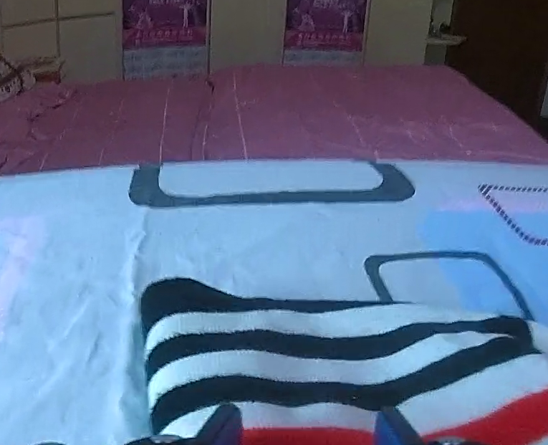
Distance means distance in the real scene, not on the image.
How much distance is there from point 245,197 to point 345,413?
0.899 feet

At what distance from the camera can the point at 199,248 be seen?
37.4 centimetres

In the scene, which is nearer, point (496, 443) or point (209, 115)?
point (496, 443)

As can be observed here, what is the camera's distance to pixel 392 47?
2.493 metres

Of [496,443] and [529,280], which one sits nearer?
[496,443]

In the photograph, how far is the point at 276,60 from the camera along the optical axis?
2.417 meters

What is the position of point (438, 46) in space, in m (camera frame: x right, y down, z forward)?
(0.901, -1.013, 2.821)

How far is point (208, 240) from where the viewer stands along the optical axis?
382 mm

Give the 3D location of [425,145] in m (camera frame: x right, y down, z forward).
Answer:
(0.356, -0.188, 1.232)

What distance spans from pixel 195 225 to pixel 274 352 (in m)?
0.194

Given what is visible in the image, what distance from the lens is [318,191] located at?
1.516 feet

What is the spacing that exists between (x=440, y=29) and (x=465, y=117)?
1.631m

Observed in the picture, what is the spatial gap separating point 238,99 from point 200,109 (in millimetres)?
112

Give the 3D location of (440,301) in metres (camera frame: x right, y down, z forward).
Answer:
(0.108, 0.050, 0.332)

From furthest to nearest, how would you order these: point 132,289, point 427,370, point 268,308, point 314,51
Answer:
point 314,51 → point 132,289 → point 268,308 → point 427,370

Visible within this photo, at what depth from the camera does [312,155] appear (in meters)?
1.123

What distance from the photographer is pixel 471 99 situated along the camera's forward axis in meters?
1.636

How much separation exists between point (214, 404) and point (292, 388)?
32 mm

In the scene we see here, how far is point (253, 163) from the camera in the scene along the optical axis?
516mm

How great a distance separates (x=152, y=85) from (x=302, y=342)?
1696 mm

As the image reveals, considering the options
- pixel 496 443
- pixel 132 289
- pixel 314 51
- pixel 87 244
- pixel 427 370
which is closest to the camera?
pixel 496 443

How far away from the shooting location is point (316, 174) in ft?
1.608
